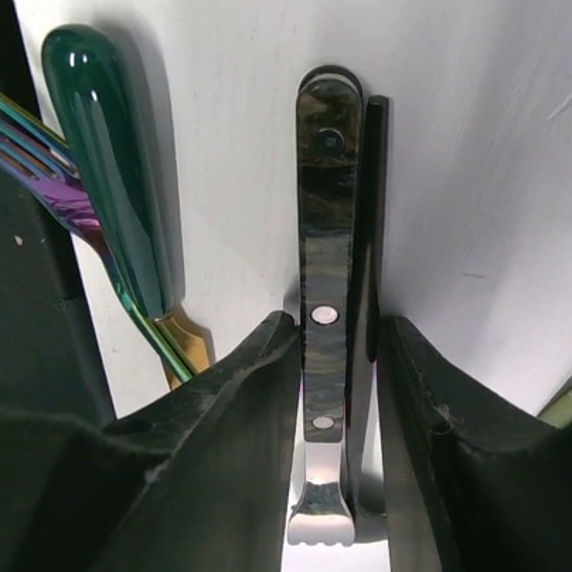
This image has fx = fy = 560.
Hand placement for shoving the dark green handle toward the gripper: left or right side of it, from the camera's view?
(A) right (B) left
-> (B)
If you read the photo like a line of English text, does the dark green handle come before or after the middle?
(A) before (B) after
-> (A)
